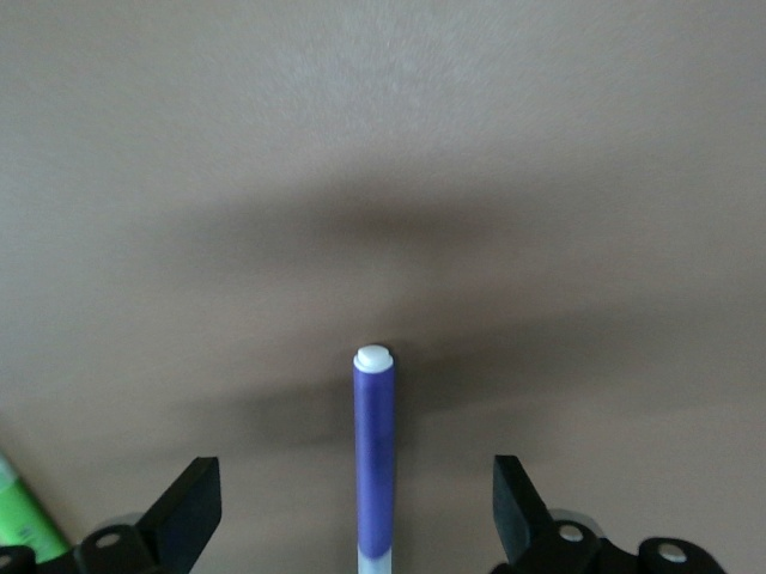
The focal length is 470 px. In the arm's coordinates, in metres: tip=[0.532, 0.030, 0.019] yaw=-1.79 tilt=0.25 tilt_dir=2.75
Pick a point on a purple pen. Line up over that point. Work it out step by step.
Purple pen: at (374, 361)
Where the gripper would land: (361, 443)
Gap right in the picture ≈ 0.006 m
Gap up in the picture ≈ 0.034 m
Picture right, in the arm's axes = (cos(yaw), sin(yaw)) = (cos(-1.79), sin(-1.79)) = (-0.217, -0.976)
Picture up, in the arm's axes = (-sin(yaw), cos(yaw)) = (0.976, -0.217)
Move = gap right × picture right + gap up × picture up = 0.006 × (-0.217, -0.976) + 0.034 × (0.976, -0.217) = (0.032, -0.013) m
Goal = tip + move = (0.532, 0.030) + (0.032, -0.013) = (0.564, 0.017) m
Length of the move = √(0.032² + (-0.013)²) = 0.035 m
Lined up to begin with (within 0.02 m)? 0.035 ≥ 0.02, so no
